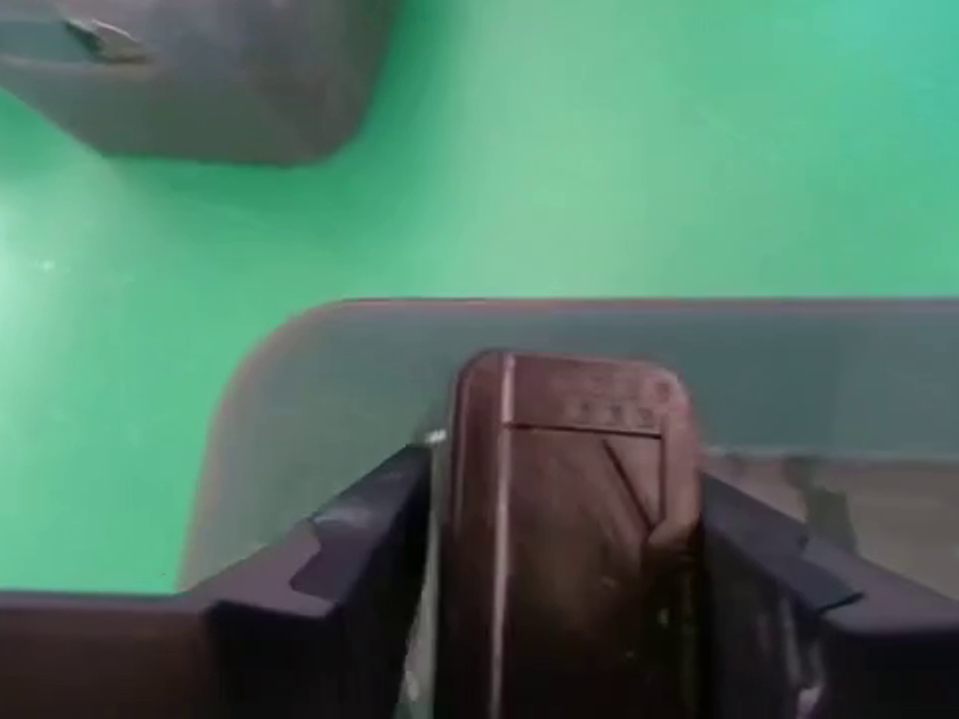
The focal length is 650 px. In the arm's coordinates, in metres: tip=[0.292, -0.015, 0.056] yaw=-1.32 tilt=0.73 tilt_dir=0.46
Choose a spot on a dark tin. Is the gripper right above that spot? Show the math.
Dark tin: at (564, 528)
Spot straight below the gripper: (518, 479)
Gap right in the picture ≈ 0.008 m
Gap up in the picture ≈ -0.011 m
Picture right, in the arm's axes = (cos(yaw), sin(yaw)) = (cos(-1.32), sin(-1.32)) = (0.248, -0.969)
Picture up, in the arm's axes = (-sin(yaw), cos(yaw)) = (0.969, 0.248)
Move = gap right × picture right + gap up × picture up = 0.008 × (0.248, -0.969) + (-0.011) × (0.969, 0.248) = (-0.009, -0.010) m
Target = tip + move = (0.292, -0.015) + (-0.009, -0.010) = (0.283, -0.025) m
Length of the move = √((-0.009)² + (-0.010)²) = 0.013 m
Lined up (within 0.02 m)? 0.013 < 0.02, so yes
